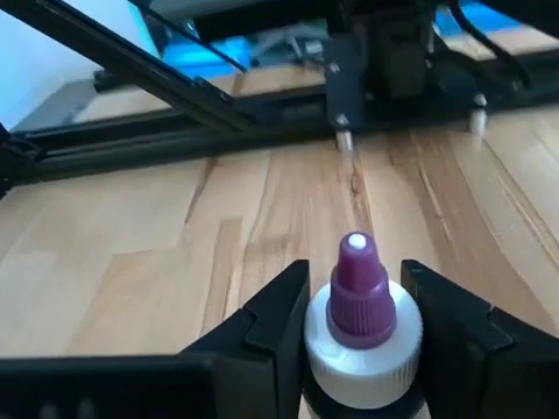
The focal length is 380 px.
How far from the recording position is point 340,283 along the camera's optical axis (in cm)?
7.7

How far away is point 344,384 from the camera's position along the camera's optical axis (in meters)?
0.079

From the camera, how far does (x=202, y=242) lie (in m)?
0.256

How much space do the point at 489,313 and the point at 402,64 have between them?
25.3 centimetres

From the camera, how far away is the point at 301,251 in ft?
0.756

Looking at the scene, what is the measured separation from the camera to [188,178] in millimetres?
315

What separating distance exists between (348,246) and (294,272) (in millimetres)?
27

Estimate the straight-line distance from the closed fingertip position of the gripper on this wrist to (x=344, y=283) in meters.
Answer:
0.033

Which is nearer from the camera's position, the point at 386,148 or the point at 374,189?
the point at 374,189

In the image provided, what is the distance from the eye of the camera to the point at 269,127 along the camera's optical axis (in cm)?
31.1

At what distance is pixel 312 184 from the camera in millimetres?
277

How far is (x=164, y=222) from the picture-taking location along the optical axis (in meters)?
0.280

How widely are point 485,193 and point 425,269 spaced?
17.0 cm

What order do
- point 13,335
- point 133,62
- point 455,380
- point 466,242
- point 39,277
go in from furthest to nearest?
1. point 133,62
2. point 39,277
3. point 13,335
4. point 466,242
5. point 455,380

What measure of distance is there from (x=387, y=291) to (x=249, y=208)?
0.651 feet

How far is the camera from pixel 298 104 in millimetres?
318

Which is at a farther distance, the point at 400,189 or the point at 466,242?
the point at 400,189

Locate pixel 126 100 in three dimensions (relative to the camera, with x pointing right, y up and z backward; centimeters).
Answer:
(-17.5, 12.6, -45.7)

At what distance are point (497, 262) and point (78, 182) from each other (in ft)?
1.094

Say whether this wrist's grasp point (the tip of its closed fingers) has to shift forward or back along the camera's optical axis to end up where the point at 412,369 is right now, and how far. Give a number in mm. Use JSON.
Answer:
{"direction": "back", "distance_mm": 27}

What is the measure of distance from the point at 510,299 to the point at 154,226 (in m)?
0.230

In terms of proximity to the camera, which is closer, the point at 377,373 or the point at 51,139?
the point at 377,373

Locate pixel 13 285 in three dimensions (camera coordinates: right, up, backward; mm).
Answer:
(-173, -50, -266)

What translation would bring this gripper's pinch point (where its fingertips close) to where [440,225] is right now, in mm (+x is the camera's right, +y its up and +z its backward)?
(76, 9, -114)

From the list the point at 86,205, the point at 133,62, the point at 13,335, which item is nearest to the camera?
the point at 13,335

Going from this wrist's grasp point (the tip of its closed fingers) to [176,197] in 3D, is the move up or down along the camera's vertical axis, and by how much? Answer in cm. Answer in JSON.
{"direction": "up", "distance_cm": 2.8}

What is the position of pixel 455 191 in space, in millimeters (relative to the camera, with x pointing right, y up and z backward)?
(117, 12, -239)
